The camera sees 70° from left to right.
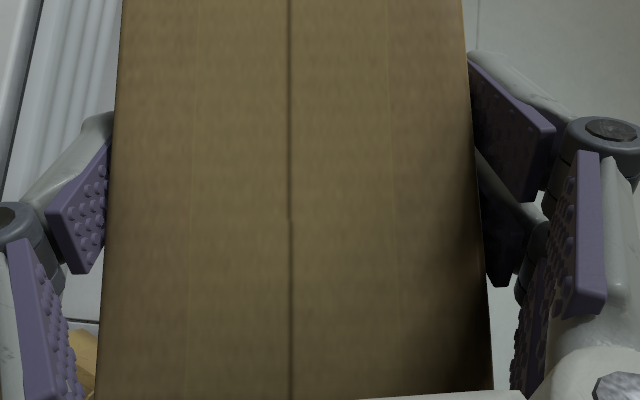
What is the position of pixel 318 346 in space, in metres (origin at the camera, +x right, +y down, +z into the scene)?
(0.000, 0.032, 0.101)

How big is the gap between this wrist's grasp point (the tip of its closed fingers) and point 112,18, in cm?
21.3

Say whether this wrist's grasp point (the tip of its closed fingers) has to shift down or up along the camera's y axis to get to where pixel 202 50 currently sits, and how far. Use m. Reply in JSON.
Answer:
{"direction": "up", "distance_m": 0.023}

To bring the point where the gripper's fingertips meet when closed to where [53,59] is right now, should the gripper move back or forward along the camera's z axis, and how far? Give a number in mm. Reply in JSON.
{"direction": "forward", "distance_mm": 93}

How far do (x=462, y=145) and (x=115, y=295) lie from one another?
88 mm

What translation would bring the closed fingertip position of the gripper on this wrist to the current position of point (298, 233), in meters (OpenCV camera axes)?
(0.002, 0.022, -0.023)

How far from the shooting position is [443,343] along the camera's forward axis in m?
0.101

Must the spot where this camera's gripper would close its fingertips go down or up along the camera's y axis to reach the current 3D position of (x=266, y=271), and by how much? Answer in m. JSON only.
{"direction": "down", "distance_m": 0.031}

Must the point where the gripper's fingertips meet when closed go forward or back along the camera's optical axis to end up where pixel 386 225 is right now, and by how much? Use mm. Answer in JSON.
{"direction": "back", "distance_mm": 23}

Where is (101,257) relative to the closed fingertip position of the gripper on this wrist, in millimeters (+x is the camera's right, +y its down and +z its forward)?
(-291, 93, 497)

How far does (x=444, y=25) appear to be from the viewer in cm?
11.7

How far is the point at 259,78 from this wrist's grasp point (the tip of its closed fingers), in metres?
0.024

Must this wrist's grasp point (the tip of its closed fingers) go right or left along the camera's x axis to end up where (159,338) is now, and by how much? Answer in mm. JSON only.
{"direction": "left", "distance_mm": 29}

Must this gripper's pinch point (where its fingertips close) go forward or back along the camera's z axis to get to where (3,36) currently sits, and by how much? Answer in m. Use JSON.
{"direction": "forward", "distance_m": 0.083}

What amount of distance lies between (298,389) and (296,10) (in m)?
0.091

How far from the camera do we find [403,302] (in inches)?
4.06

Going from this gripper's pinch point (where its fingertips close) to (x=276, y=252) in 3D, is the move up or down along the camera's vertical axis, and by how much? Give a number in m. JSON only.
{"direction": "down", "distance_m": 0.027}

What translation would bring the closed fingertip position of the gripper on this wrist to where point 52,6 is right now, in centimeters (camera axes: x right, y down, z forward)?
(-12.3, -7.9, 9.3)

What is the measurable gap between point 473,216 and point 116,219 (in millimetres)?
83

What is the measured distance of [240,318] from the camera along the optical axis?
0.337ft
